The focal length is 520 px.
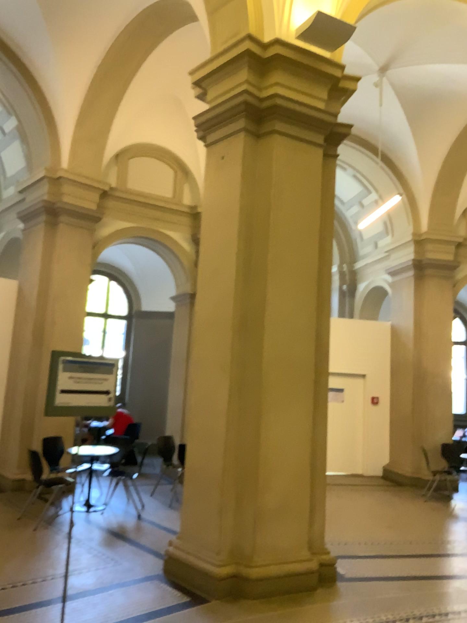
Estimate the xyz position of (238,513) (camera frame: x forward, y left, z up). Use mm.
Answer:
(4352, -48, -1736)

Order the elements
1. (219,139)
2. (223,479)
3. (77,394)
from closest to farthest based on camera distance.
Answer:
(77,394)
(223,479)
(219,139)

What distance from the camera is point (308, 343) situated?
4816mm

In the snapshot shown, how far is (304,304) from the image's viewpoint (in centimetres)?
480

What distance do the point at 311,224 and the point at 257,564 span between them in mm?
2978

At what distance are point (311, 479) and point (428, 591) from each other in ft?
4.36

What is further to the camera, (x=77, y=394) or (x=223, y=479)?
(x=223, y=479)

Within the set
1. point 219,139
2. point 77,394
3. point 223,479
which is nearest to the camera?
point 77,394

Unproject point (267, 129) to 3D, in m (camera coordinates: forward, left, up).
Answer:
(4.77, -0.32, 1.60)

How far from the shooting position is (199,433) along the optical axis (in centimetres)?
454

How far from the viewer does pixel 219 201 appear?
4785mm

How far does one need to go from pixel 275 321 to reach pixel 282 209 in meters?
1.02

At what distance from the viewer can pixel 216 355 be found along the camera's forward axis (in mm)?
4559

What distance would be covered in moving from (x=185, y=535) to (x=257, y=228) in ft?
8.89

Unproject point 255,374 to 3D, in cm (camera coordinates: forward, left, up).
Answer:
(448, -20, -60)

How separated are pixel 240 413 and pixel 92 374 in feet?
5.08

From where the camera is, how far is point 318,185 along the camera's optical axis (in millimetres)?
4969

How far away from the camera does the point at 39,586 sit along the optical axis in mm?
4086

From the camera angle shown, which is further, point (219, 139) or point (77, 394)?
point (219, 139)

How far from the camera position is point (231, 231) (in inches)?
182

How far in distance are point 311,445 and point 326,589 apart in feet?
3.88

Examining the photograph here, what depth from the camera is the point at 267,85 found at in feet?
15.8
